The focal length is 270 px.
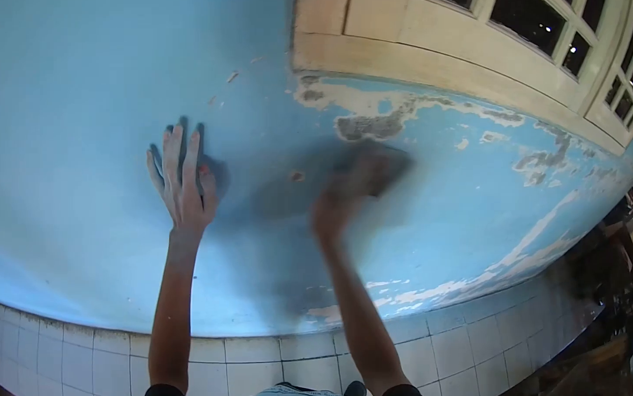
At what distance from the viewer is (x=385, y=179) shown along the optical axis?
1.337ft

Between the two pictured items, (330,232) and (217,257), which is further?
(217,257)

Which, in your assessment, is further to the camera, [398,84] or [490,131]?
[490,131]

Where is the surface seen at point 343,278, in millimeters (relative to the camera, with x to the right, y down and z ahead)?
(41, 119, 385)

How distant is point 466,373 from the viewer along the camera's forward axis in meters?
1.242

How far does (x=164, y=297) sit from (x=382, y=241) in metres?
0.449

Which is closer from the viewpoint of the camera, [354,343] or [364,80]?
[364,80]

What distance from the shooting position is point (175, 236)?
13.62 inches

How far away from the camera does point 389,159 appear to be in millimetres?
382

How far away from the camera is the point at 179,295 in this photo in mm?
330

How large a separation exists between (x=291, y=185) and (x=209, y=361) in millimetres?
1293

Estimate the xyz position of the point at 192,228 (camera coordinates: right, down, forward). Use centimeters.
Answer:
(-17.2, 4.1, 34.5)

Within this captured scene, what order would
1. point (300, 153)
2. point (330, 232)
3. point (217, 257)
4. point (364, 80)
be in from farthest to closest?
point (217, 257)
point (330, 232)
point (300, 153)
point (364, 80)

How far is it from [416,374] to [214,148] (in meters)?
1.584

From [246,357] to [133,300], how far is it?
0.683 m

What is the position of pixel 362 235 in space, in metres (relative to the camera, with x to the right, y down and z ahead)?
(0.094, 0.076, 0.538)

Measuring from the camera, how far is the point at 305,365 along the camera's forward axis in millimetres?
1269

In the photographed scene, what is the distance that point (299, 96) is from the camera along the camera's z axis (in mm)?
289

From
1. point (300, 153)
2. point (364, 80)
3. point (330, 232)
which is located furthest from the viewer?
point (330, 232)

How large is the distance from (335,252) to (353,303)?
82 millimetres

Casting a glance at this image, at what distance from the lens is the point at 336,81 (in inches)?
11.10

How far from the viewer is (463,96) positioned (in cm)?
31.0

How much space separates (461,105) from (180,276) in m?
0.466
